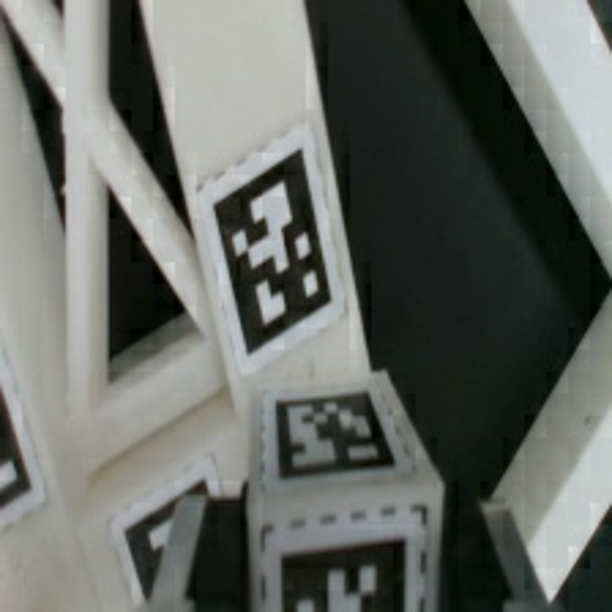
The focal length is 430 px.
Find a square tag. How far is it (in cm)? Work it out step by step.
Pixel: (266, 219)
Edges: (215, 262), (330, 238)
Size in pixels = √((330 − 215)² + (262 − 238)²) = 117 px
Physical size ≈ 2.8 cm
Distance = focal length × physical size / size in pixels = 430 × 2.8 / 117 = 10.3 cm
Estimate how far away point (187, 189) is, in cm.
10.1
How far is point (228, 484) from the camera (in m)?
0.11
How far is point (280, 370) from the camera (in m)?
0.11
